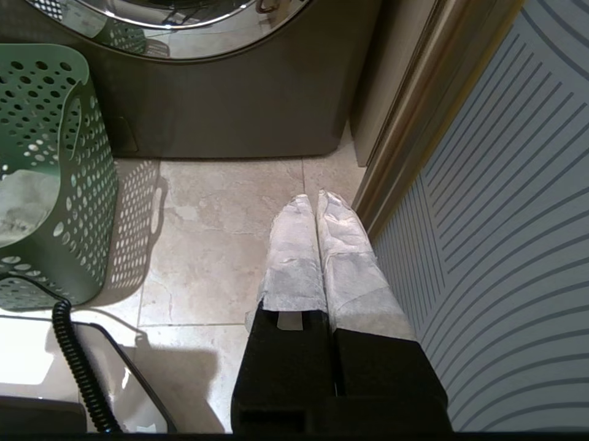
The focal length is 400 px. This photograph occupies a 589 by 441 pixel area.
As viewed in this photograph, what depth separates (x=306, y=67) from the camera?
2.287 ft

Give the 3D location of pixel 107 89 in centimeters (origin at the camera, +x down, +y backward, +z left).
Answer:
(-24.1, -70.5, 34.3)

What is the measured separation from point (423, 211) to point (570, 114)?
0.185 metres

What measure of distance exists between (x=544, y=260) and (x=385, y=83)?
1.929 ft

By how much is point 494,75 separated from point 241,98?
0.538 metres

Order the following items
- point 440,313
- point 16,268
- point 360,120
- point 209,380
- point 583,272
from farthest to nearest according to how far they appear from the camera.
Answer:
point 360,120
point 209,380
point 16,268
point 440,313
point 583,272

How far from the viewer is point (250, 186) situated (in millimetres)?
891

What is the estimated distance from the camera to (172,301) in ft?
2.448

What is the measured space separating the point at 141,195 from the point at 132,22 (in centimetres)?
37.3

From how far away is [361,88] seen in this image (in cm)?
83.5

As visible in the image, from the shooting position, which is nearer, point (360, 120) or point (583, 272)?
point (583, 272)

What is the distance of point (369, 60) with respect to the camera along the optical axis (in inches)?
30.11

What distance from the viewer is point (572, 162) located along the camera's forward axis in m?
0.218

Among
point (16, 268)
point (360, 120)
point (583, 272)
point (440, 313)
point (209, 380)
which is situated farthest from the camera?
point (360, 120)

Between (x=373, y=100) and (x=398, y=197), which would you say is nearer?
(x=398, y=197)

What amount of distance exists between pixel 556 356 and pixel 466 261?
0.102m

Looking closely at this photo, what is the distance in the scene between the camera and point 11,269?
1.728 feet

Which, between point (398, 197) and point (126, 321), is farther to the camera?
point (126, 321)

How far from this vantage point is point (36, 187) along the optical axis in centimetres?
72.9

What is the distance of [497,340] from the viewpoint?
278 mm

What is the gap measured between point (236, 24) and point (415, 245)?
42.8 centimetres

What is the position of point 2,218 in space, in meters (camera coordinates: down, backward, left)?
(-0.004, -0.652, 0.501)

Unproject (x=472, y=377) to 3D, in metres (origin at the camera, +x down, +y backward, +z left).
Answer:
(0.121, -0.306, -0.136)
